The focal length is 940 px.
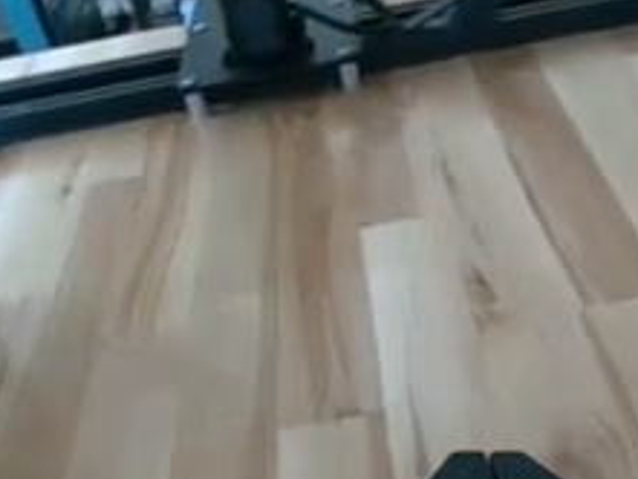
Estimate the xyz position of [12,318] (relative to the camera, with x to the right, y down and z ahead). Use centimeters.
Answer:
(-15.5, 4.2, 49.2)

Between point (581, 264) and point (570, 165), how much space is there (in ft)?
0.314

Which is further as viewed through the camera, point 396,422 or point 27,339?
point 27,339

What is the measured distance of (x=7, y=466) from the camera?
1.291 ft

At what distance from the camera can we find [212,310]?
46.3 centimetres

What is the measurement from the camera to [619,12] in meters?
0.662

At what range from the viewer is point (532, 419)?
35.0 centimetres

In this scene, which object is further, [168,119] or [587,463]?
[168,119]

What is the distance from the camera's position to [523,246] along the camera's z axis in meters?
0.454

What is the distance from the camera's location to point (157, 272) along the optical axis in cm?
50.3

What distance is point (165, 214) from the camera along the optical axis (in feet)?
1.823

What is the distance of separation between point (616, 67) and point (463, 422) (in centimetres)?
33.6

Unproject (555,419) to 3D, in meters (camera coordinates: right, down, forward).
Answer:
(0.091, 0.069, 0.348)

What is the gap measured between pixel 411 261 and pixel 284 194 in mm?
113

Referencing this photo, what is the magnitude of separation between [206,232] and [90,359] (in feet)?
0.363

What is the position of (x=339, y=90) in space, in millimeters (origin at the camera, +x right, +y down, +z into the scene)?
(16, -100, 658)

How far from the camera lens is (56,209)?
0.591m

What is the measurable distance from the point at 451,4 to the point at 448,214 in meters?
0.234

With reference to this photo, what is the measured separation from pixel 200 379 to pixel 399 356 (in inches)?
3.50

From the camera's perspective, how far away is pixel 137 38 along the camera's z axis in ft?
2.623

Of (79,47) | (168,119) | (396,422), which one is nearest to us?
(396,422)

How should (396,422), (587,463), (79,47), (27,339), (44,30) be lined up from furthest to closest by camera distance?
(44,30), (79,47), (27,339), (396,422), (587,463)
